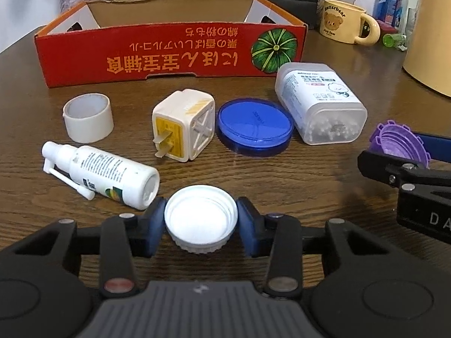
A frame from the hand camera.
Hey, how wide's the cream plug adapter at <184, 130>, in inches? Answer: My estimate is 2.0in.
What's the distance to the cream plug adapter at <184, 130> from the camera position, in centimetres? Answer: 19.5cm from the camera.
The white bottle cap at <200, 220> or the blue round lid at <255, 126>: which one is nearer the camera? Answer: The white bottle cap is closer to the camera.
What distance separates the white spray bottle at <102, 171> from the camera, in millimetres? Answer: About 168mm.
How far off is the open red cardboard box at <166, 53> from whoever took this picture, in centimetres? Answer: It's roughly 31.0cm from the lens.
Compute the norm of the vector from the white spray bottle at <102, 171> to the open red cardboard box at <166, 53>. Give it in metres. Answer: Approximately 0.184m.
